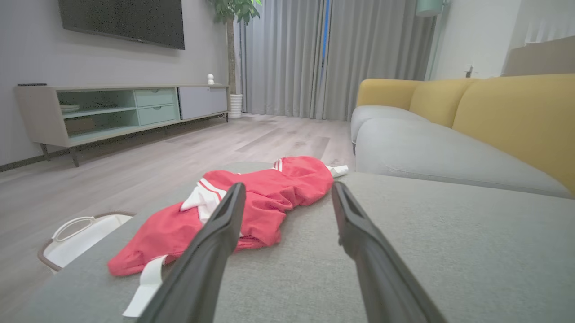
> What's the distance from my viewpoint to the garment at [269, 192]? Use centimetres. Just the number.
30.9
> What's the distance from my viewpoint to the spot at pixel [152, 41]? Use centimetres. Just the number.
207.5
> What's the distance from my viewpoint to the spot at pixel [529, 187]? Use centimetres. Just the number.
57.7
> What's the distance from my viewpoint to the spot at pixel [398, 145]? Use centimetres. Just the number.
83.5
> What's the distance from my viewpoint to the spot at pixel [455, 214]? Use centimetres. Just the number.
33.1
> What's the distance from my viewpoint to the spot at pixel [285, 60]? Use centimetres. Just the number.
366.1
